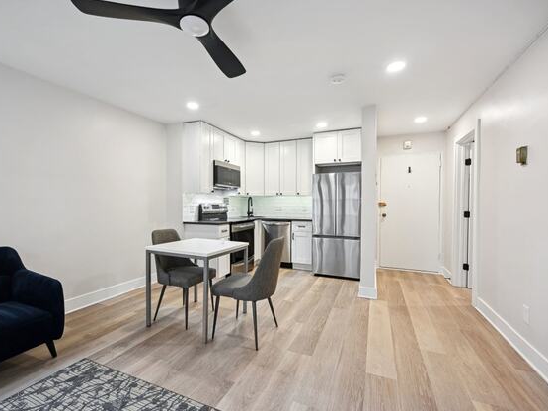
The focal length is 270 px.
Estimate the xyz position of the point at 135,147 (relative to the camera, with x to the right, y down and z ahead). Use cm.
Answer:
(-197, -82, 365)

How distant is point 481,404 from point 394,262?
345cm

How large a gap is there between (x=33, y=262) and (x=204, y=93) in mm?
2501

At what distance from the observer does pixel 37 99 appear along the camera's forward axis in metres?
2.54

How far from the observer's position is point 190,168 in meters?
4.07

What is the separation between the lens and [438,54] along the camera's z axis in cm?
229

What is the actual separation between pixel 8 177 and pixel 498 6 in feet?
13.3

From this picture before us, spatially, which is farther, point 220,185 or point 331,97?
point 220,185

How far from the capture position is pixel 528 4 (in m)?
1.75

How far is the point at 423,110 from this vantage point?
3640 mm

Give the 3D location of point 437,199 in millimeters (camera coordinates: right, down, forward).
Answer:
(2780, -112, 4683)

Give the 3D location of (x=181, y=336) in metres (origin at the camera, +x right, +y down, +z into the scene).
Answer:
(-0.85, 1.19, 2.37)

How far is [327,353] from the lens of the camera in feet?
7.19

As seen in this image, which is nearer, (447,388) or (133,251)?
(447,388)

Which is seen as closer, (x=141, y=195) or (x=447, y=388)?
(x=447, y=388)

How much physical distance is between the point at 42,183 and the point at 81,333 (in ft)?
5.09

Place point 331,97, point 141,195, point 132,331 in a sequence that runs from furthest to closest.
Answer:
point 141,195
point 331,97
point 132,331

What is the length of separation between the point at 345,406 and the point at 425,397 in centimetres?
53

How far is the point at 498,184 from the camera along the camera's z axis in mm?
2670

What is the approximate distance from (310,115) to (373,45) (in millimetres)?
1690

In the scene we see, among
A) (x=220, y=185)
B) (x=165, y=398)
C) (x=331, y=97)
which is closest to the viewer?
(x=165, y=398)

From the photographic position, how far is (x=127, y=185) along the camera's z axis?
3534 millimetres

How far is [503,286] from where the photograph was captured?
102 inches
